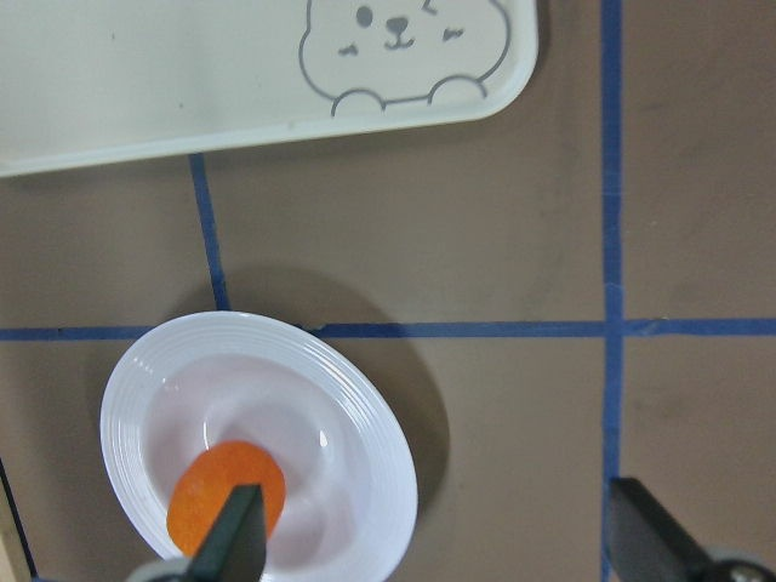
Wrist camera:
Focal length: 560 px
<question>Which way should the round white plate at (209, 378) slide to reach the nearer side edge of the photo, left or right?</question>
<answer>left</answer>
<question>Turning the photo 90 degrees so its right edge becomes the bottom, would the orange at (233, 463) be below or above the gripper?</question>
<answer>above</answer>
